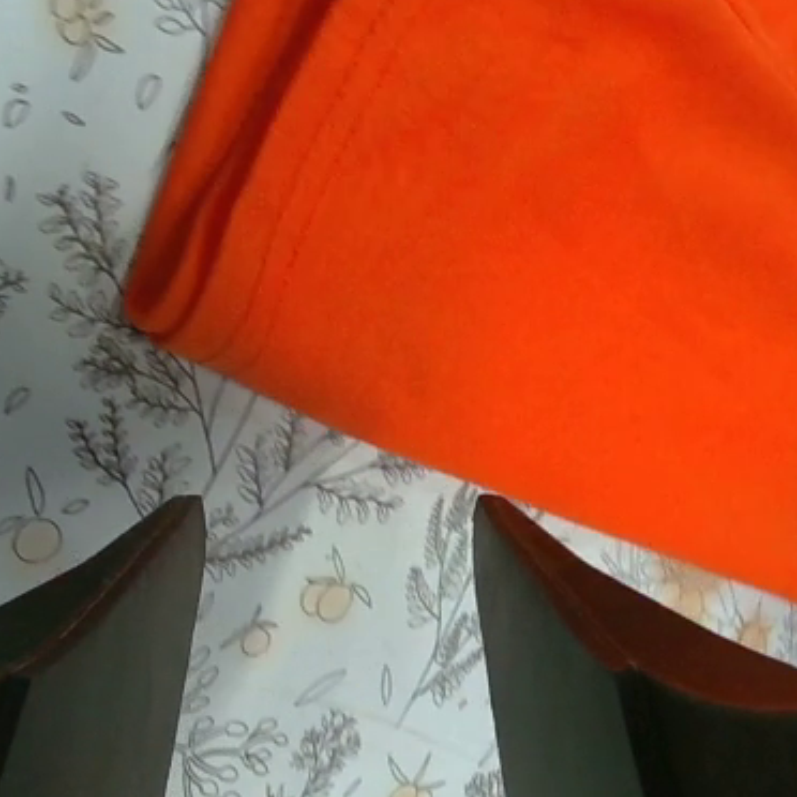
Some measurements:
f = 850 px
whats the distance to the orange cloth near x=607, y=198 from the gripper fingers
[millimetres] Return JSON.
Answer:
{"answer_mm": 109}
